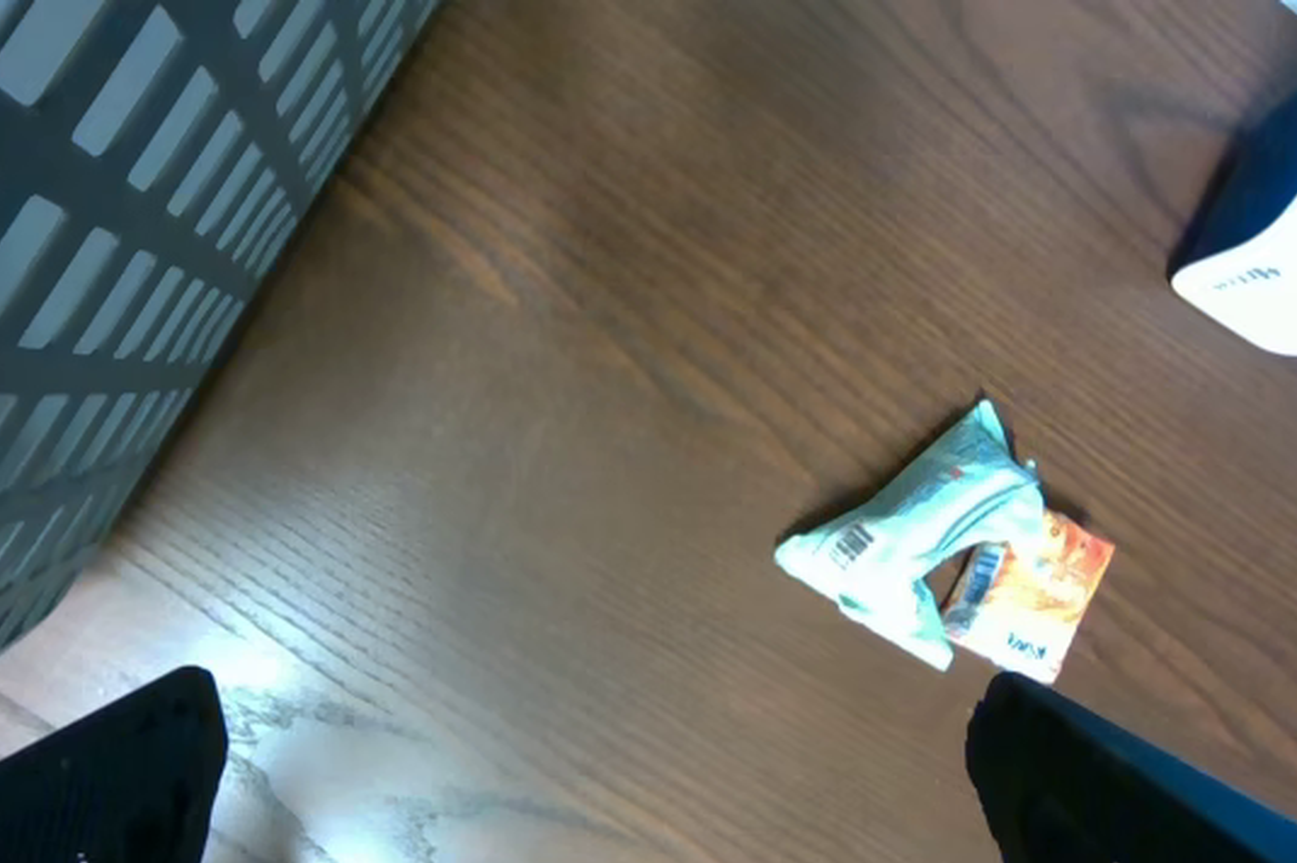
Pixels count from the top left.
The estimated width of the orange packet is 0.055 m.
Out of the orange packet and the grey slatted basket, closest to the camera is the grey slatted basket.
